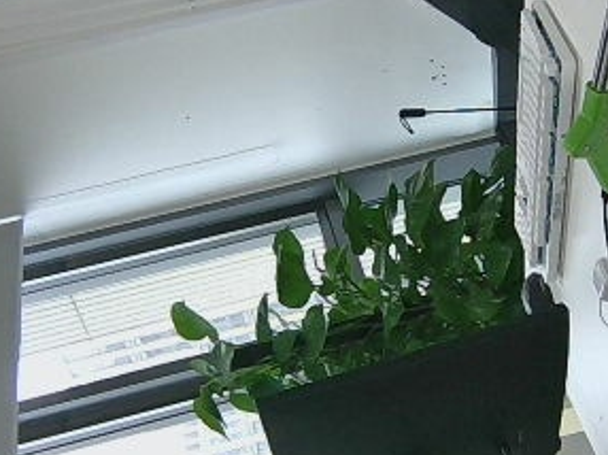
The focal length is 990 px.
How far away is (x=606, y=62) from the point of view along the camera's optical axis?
0.832 metres

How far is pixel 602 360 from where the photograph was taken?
1.322m

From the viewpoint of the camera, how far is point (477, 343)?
3.061ft

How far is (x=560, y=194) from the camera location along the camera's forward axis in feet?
4.294

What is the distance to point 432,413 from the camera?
0.994 meters

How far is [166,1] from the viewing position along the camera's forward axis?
3.567 meters

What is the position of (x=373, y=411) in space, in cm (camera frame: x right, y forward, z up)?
(6.8, 97.0, -18.1)

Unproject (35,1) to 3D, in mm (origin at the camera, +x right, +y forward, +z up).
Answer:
(-906, 3486, 769)

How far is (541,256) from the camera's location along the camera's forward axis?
1.446m

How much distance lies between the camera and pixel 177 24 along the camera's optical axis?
11.861 feet

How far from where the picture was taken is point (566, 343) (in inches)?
38.02
